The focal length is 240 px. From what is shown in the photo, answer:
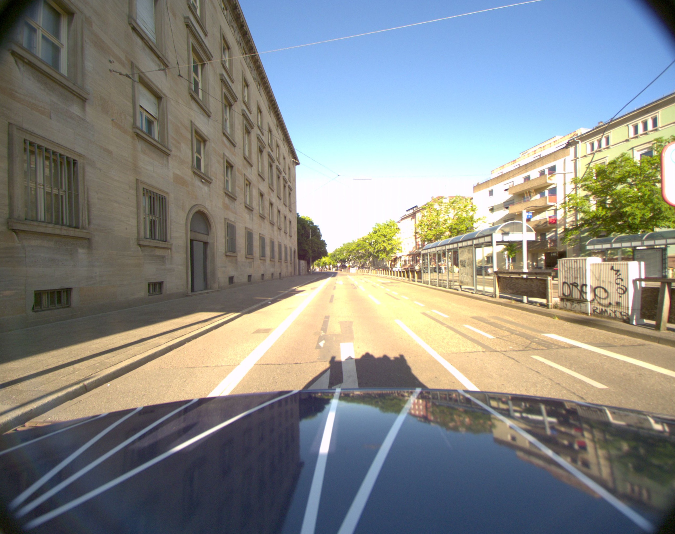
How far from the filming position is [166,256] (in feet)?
33.5

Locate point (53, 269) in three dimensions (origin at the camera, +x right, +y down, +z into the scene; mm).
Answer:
(-7421, -3, 6169)

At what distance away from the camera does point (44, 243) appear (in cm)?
600

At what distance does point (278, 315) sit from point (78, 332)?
16.5ft

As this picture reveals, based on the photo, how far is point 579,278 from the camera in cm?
604

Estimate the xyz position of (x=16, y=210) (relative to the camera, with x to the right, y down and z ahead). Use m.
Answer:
(-7.41, -1.36, 5.45)

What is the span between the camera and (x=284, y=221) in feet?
105

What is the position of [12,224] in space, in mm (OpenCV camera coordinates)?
(-7402, -1012, 5378)

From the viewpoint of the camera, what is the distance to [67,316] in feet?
21.1

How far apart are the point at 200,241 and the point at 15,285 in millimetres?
7892

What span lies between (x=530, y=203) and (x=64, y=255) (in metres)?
42.6

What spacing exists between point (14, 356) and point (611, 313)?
12204 millimetres

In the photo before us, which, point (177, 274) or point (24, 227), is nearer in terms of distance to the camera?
point (24, 227)

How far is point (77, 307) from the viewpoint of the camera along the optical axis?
671 cm

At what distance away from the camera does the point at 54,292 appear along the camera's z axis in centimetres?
618

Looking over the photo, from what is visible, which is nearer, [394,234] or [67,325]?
[67,325]

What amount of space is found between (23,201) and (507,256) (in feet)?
153

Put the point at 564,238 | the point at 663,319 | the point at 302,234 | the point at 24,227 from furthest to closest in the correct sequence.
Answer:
the point at 302,234 > the point at 564,238 > the point at 24,227 > the point at 663,319

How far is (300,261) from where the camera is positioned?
48.6m

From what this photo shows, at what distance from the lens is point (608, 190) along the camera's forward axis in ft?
69.1

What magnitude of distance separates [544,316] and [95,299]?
13.2 meters

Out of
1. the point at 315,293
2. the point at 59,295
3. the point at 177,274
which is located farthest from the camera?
the point at 315,293

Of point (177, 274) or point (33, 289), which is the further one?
point (177, 274)
